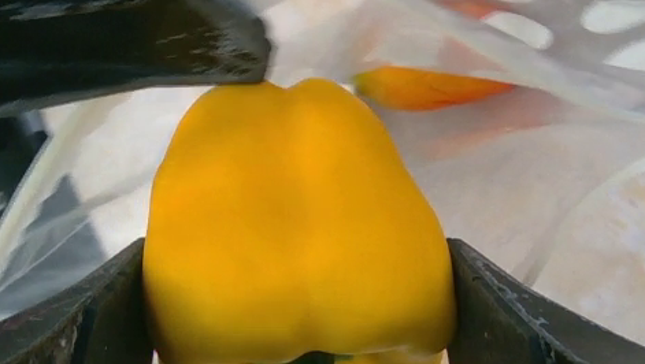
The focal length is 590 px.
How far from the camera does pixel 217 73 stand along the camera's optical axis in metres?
0.14

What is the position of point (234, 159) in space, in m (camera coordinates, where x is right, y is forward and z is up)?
(-0.019, 0.125, 0.005)

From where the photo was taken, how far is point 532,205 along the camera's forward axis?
0.31m

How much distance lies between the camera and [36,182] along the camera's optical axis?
41.7cm

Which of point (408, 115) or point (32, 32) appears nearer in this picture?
point (32, 32)

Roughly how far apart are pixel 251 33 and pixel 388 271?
63 mm

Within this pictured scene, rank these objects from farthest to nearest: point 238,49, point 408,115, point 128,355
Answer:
1. point 408,115
2. point 238,49
3. point 128,355

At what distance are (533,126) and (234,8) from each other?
0.22m

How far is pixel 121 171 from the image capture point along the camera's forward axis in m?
0.41

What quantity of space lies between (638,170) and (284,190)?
0.25 meters

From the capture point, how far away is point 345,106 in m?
0.14

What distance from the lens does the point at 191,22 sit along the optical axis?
0.416 feet

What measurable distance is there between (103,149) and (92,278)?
321 mm

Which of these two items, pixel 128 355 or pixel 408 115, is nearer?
pixel 128 355

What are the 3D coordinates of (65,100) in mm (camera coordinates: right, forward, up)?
(-57, 130, 18)

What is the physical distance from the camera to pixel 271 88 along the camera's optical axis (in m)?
0.15

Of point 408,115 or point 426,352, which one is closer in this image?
point 426,352

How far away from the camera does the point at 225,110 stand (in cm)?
13.7

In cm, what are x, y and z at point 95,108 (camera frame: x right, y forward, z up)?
(-16.0, 41.4, 5.2)

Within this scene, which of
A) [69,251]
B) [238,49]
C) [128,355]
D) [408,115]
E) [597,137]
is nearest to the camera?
[128,355]

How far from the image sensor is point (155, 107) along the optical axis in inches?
15.88

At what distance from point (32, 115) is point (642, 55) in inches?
15.61

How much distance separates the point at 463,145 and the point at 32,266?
305 mm
